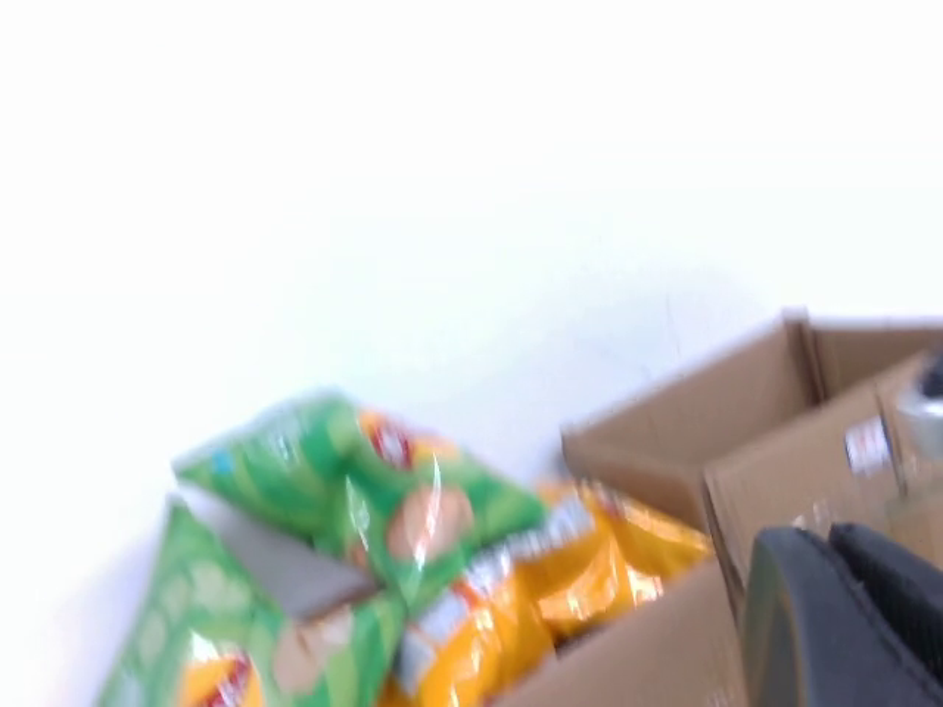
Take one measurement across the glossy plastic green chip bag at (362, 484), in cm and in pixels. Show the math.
Real size: about 8.8 cm
Opposite edges: (325, 549), (397, 424)
Size in pixels = sqrt((397 - 325)^2 + (549 - 424)^2) = 144 px
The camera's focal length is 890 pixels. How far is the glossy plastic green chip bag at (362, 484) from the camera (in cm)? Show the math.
Distance = focal length * real size / size in pixels = 890 * 8.8 / 144 = 54.4 cm
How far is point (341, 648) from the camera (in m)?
0.432
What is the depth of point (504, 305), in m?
0.672
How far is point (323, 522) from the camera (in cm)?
52.7
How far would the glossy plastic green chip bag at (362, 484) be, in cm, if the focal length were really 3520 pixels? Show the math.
Distance = focal length * real size / size in pixels = 3520 * 8.8 / 144 = 215.1 cm
